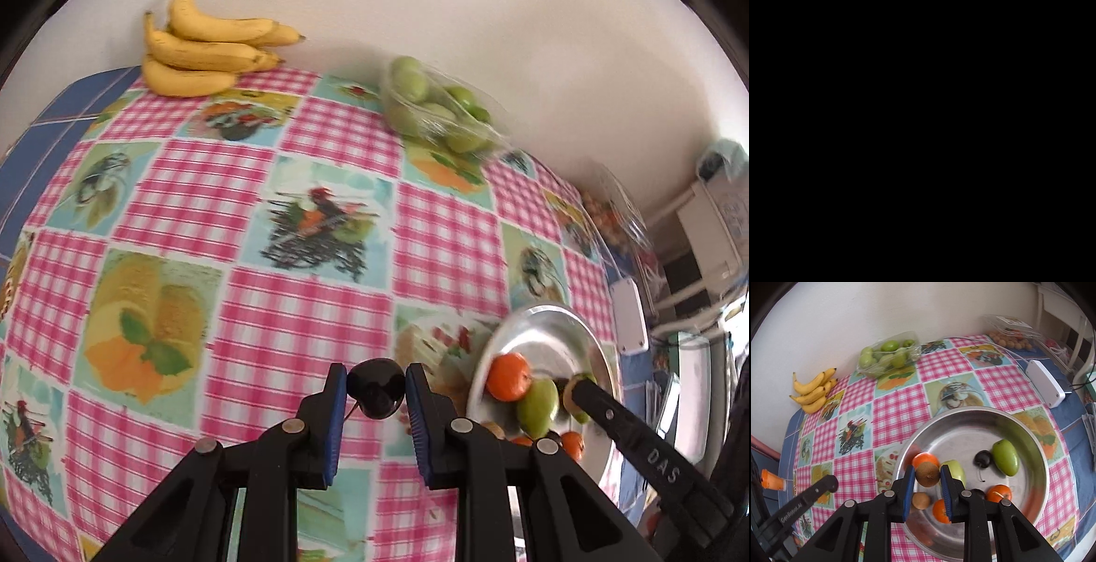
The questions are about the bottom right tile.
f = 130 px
Between the bowl at (957, 424) and the green fruit at (1005, 457), which is at greater depth?

The bowl

Depth estimate for the spot at (855, 510), please. Give it in centimeters.

~6.3cm

Which one is closer to the lens, the brown kiwi at (927, 474) or the dark plum at (983, 458), in this image?

The brown kiwi

